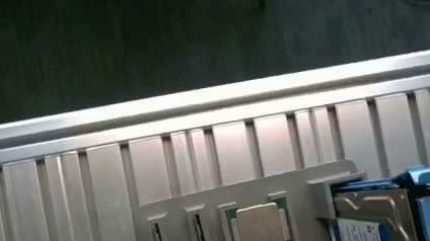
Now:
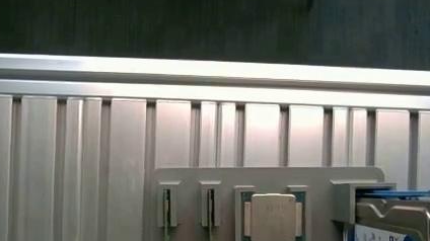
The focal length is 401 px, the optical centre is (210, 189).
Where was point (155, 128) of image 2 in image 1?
[133, 167]
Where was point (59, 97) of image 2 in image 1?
[37, 158]
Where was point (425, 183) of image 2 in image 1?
[396, 165]
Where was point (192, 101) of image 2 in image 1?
[161, 135]
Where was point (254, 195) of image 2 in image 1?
[238, 211]
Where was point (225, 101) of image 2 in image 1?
[192, 128]
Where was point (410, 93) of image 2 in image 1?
[363, 83]
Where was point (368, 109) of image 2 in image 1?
[327, 107]
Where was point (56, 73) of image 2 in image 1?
[29, 136]
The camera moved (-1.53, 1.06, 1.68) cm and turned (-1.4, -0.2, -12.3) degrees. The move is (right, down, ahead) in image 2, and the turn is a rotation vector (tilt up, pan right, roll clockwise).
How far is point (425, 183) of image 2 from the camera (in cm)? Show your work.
Match in image 1: (396, 165)
Lens distortion: small
Corrected for the turn = (396, 165) rotated by (1.4, 0.2, 12.3) degrees = (400, 196)
Disparity in x = 400 - 425 = -25 px
Pixels from centre = 400 - 210 = 190 px
Depth = (focal length * move right - pixels from centre * move ahead) / disparity = (401 * (-1.53) - 190 * 1.68) / (-25) = (-613.53 - 319.2) / (-25) = -932.73 / (-25) = 37.3 cm
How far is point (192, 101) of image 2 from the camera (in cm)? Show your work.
Match in image 1: (161, 135)
Lens distortion: small
Corrected for the turn = (161, 135) rotated by (1.4, 0.2, 12.3) degrees = (176, 116)
Disparity in x = 176 - 192 = -16 px
Pixels from centre = 176 - 210 = -34 px
Depth = (focal length * move right - pixels from centre * move ahead) / disparity = (401 * (-1.53) - (-34) * 1.68) / (-16) = (-613.53 - (-57.12)) / (-16) = -556.41 / (-16) = 34.8 cm
